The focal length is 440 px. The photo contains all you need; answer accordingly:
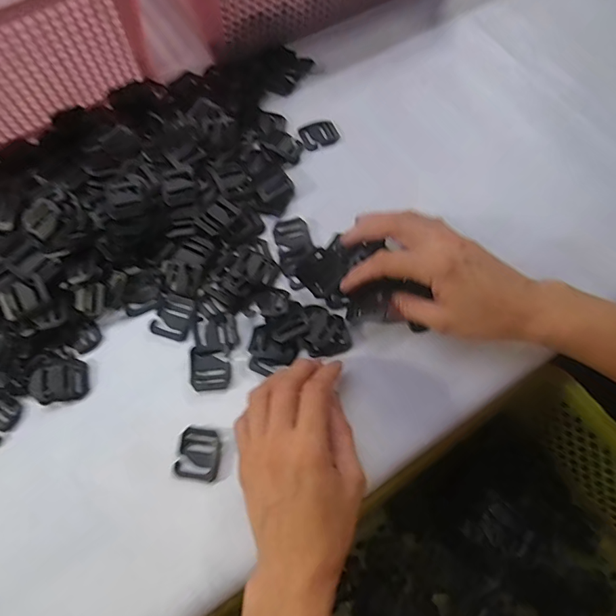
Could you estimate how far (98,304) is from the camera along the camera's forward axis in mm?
337

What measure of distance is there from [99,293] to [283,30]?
32.2 centimetres

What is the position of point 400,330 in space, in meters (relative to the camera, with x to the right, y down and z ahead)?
(0.071, 0.017, 0.339)

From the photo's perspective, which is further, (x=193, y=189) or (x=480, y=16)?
(x=480, y=16)

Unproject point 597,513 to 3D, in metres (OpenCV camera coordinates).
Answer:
(0.253, 0.180, 0.386)

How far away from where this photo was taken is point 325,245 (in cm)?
37.0

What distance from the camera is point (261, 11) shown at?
0.413m

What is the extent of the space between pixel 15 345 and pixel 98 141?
189 mm

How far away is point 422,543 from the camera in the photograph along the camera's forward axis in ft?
1.240

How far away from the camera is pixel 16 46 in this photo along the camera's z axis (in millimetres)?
345

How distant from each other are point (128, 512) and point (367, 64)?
457 millimetres

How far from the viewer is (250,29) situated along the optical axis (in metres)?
0.425

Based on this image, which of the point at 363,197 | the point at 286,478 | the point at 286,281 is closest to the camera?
the point at 286,478

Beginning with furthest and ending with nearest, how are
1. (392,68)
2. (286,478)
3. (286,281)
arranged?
(392,68), (286,281), (286,478)

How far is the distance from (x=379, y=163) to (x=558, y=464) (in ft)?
1.055

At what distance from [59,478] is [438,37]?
21.04 inches

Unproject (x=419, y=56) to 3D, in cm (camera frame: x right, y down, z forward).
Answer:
(11.5, -26.1, 45.7)

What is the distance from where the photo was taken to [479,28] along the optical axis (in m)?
0.468

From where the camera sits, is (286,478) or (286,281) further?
(286,281)

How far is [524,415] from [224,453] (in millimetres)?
271

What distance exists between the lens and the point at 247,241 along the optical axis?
0.368 meters

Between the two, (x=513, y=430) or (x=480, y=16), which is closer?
(x=513, y=430)

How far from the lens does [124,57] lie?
406mm
